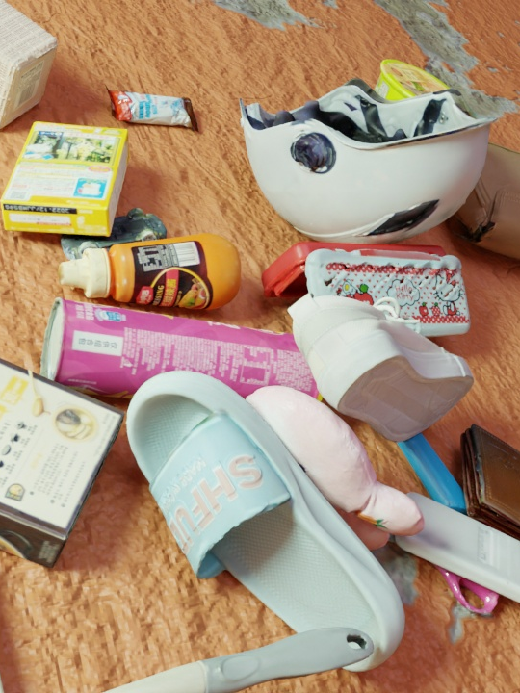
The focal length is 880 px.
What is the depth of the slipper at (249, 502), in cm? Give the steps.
Edge pixels: (144, 383), (372, 669)
True size across the line of sight ≈ 24.4 cm
Size in the image = √((372 − 144)² + (669 − 383)²) = 366 px
Distance = focal length × true size ÷ size in the image = 880 × 24.4 ÷ 366 = 58.7 cm
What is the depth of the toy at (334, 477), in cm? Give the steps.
Edge pixels: (272, 386), (400, 536)
True size across the line of sight ≈ 14.3 cm
Size in the image = √((400 − 272)² + (536 − 386)²) = 197 px
Distance = focal length × true size ÷ size in the image = 880 × 14.3 ÷ 197 = 63.9 cm
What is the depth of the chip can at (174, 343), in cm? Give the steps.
Edge pixels: (44, 340), (315, 382)
True size across the line of sight ≈ 21.3 cm
Size in the image = √((315 − 44)² + (382 − 340)²) = 274 px
Distance = focal length × true size ÷ size in the image = 880 × 21.3 ÷ 274 = 68.4 cm
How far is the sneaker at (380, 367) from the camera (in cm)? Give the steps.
Edge pixels: (288, 309), (452, 407)
True size across the line of sight ≈ 15.2 cm
Size in the image = √((452 − 288)² + (407 − 309)²) = 191 px
Distance = focal length × true size ÷ size in the image = 880 × 15.2 ÷ 191 = 70.0 cm
